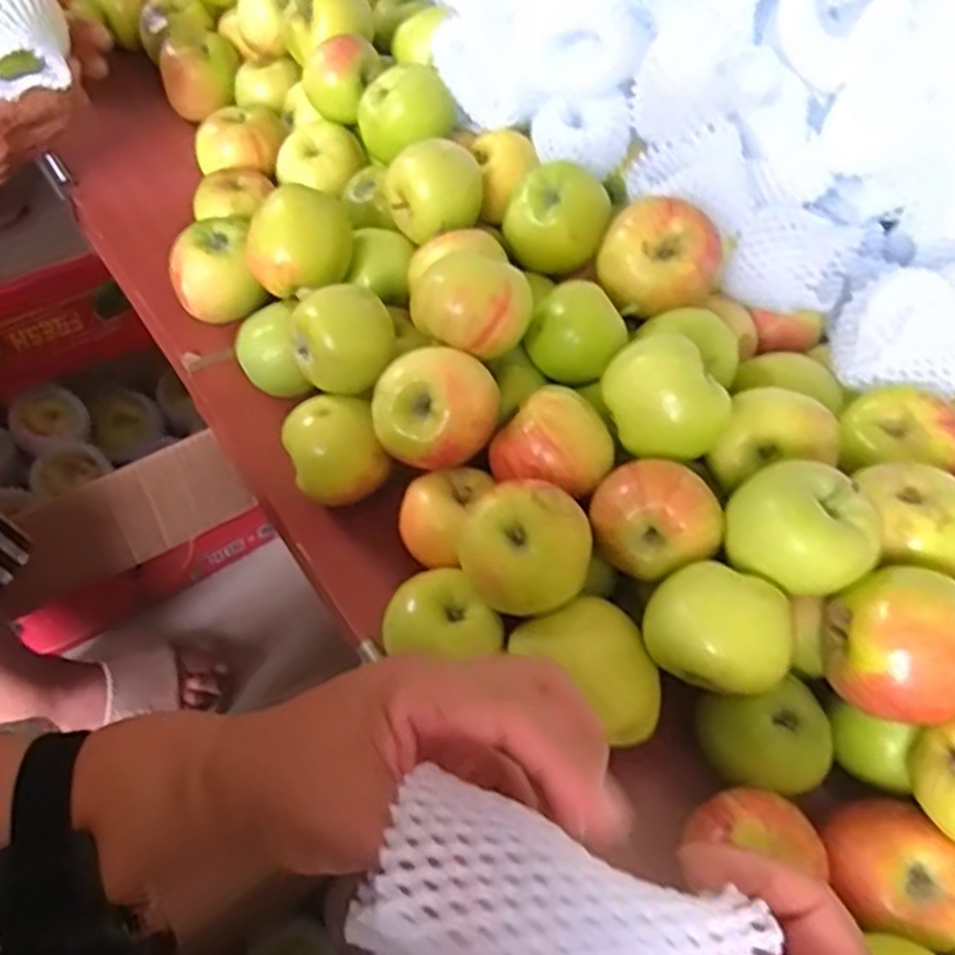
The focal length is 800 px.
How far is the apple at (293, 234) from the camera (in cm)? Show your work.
Edge pixels: (290, 183), (290, 297)
Actual size ≈ 7.2 cm
Size in pixels = 297 − 183 = 114 px
Distance = focal length × actual size ÷ size in pixels = 800 × 7.2 ÷ 114 = 50.5 cm
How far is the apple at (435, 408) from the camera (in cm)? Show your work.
Edge pixels: (370, 408), (500, 408)
Actual size ≈ 7.1 cm
Size in pixels = 500 − 370 = 130 px
Distance = focal length × actual size ÷ size in pixels = 800 × 7.1 ÷ 130 = 43.7 cm
